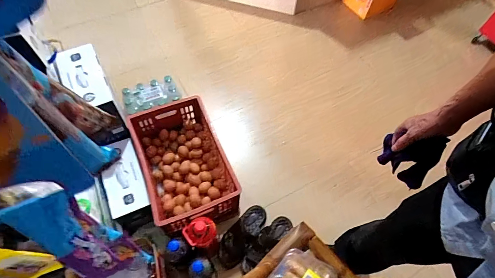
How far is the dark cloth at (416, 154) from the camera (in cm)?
68.0
